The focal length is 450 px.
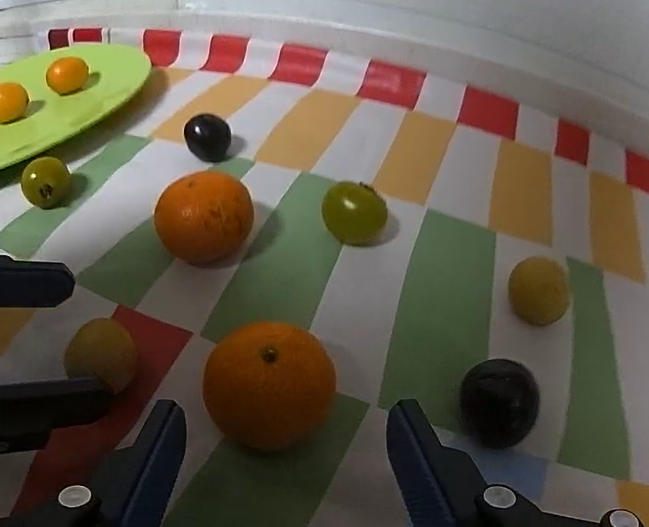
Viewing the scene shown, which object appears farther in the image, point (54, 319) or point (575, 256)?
point (575, 256)

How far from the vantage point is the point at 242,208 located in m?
0.18

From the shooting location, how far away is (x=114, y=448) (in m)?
0.13

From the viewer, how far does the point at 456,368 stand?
16.4 centimetres

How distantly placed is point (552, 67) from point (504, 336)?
233 millimetres

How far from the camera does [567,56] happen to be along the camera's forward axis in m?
0.28

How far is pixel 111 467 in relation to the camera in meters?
0.08

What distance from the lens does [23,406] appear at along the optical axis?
97mm

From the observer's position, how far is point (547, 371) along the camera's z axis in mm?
164

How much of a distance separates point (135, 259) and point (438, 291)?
0.440ft

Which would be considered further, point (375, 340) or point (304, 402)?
point (375, 340)

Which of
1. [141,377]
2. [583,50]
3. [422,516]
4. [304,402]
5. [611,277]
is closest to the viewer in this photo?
[422,516]

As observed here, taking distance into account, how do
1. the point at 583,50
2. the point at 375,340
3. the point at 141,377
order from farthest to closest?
the point at 583,50 > the point at 375,340 > the point at 141,377

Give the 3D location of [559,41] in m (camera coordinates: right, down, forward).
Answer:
(0.178, -0.167, 0.277)

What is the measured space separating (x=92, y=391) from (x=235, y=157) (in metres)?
0.17

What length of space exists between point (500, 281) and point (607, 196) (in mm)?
138

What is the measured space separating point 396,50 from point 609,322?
241 millimetres

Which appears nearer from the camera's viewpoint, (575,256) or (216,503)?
(216,503)

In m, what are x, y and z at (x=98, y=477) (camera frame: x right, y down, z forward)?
(-0.044, 0.042, 0.074)

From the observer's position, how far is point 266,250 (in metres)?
0.20

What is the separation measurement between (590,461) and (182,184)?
19.5cm

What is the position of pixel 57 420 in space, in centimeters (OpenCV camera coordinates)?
(-7.5, 4.4, 10.7)

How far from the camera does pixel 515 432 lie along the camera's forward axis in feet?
0.43
